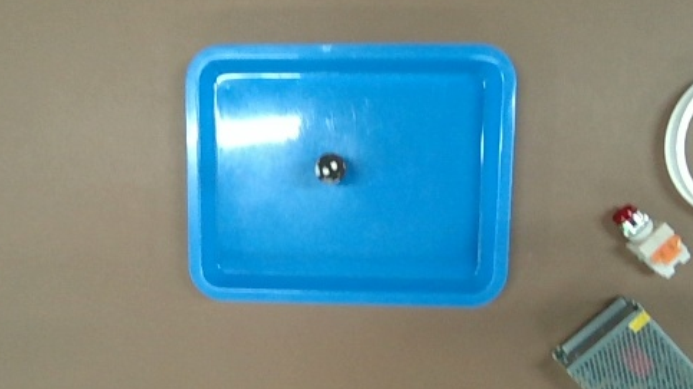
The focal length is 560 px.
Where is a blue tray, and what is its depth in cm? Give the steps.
Location: (413, 227)
Edge pixels: (188, 175), (511, 175)
Size in the image = 511 - 188 = 323 px
Actual size ≈ 33.4 cm
Depth = focal length · actual size / size in the image = 560 · 33.4 / 323 = 57.9 cm
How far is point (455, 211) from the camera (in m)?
0.60
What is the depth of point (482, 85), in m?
0.58
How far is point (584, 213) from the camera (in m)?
0.59
